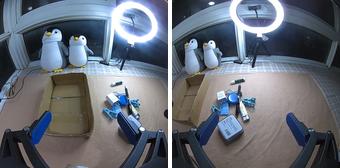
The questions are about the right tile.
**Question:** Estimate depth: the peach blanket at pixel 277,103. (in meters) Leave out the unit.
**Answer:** 0.307

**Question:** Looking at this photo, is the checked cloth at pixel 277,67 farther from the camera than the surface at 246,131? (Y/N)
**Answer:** Y

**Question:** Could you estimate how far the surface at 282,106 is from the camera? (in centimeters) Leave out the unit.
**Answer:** 29.5

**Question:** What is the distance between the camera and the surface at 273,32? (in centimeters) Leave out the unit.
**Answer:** 47.1

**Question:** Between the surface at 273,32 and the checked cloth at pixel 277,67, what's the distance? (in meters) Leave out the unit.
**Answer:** 0.261

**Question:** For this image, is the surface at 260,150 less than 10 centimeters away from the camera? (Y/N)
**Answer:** N

